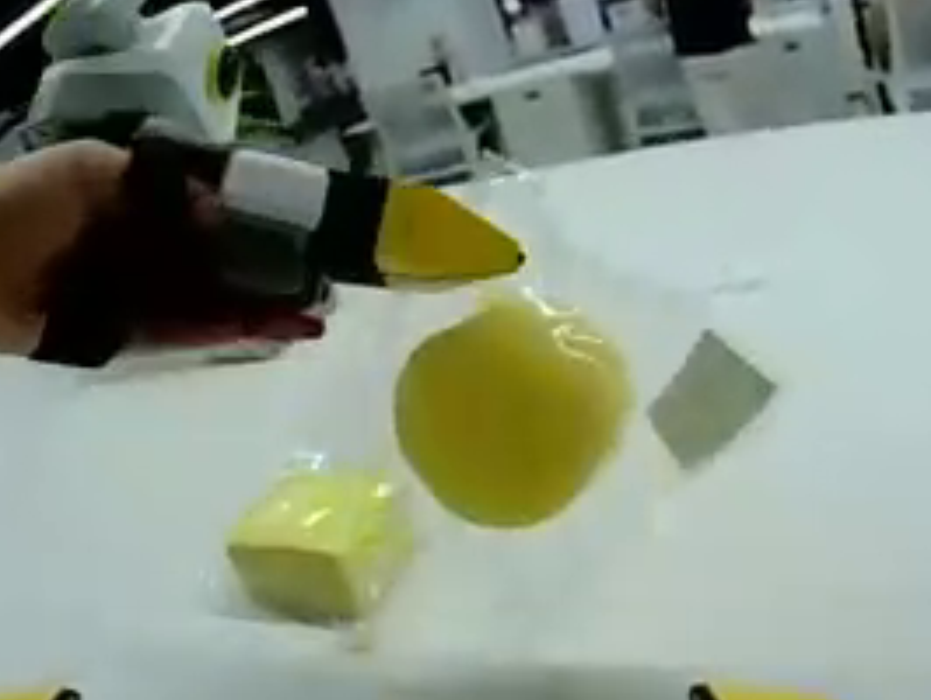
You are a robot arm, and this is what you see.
To grasp the round yellow silicone block, what opening width is needed? I need it in metres. Digits only.
0.076
How far does the round yellow silicone block lie from the point of view of this shot? I need it in metres. Digits only.
0.232
